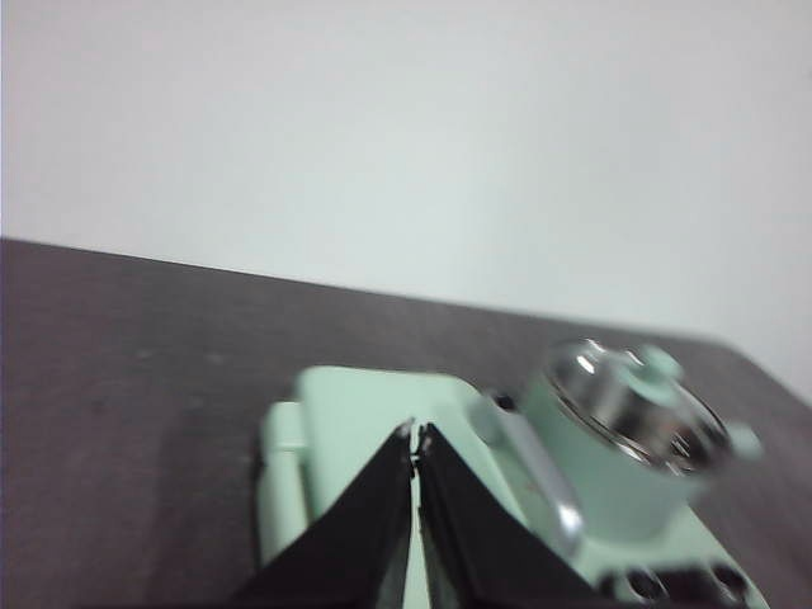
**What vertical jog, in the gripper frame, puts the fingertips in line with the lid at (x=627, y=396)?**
down: 16.0 centimetres

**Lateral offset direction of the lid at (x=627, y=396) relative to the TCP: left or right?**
right

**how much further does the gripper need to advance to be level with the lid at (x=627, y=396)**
30.4 centimetres

